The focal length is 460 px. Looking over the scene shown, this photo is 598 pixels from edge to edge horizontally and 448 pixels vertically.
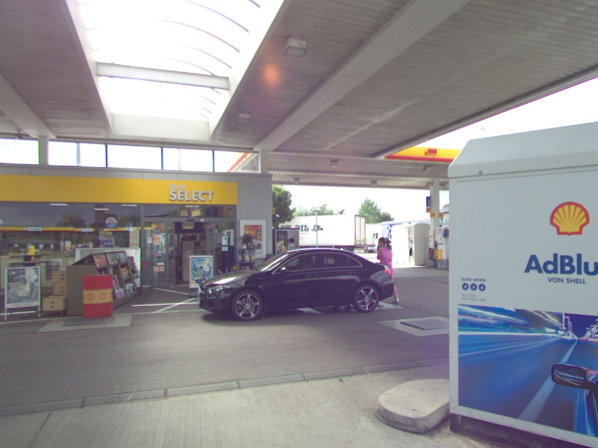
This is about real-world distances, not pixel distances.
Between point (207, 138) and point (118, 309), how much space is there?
6.91 metres

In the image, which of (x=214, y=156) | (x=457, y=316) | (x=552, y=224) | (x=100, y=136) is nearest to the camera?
(x=552, y=224)

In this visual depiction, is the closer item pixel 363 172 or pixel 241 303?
pixel 241 303

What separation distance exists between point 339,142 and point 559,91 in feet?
44.8

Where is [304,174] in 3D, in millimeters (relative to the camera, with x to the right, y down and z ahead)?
(300, -2435, 23262)

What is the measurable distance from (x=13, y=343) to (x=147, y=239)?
29.7ft

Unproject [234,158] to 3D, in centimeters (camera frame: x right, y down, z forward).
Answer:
(-293, -295, 2175)

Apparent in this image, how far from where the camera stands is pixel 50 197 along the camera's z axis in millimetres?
15355

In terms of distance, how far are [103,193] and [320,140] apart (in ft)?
24.5

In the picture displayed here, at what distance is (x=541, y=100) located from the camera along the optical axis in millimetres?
3171

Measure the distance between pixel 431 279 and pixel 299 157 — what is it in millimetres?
7386

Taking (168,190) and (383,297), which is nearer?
(383,297)

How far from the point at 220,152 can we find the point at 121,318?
865 centimetres

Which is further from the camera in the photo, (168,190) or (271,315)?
(168,190)

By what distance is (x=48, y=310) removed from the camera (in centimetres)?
1040

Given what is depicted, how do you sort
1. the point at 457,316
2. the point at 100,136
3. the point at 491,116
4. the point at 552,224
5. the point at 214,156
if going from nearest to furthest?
1. the point at 552,224
2. the point at 491,116
3. the point at 457,316
4. the point at 100,136
5. the point at 214,156

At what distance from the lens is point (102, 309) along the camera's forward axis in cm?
1015

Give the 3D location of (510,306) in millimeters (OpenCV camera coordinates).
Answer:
(5180, 1951, 10898)

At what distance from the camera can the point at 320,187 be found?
28827mm

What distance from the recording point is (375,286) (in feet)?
34.8

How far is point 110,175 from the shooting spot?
15989 mm

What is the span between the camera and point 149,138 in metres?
15.8

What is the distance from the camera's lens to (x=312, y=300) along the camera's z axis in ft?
33.1
